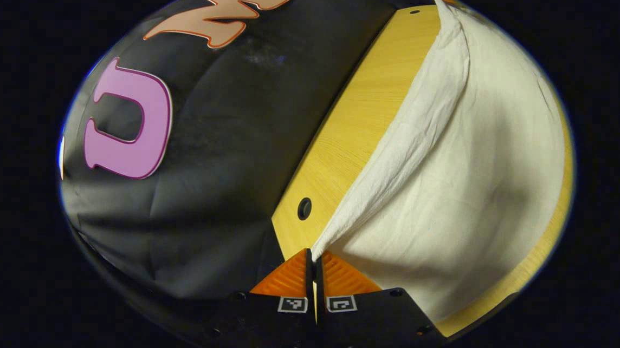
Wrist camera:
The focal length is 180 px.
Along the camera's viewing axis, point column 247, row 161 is 14.7 inches out.
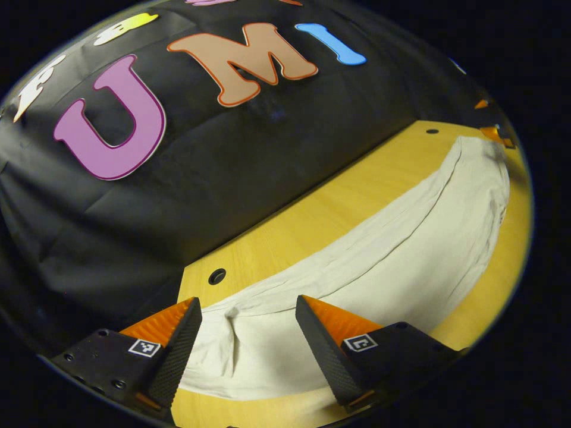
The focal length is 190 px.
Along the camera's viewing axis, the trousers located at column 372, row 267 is 9.4 inches out.
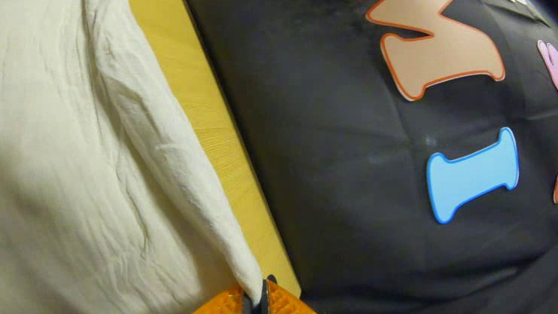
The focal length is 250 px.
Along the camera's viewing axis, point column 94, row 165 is 3.6 inches out.
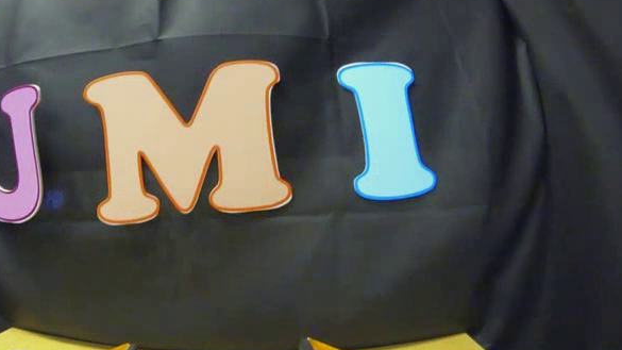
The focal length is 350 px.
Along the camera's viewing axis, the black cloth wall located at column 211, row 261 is 21.7 inches out.
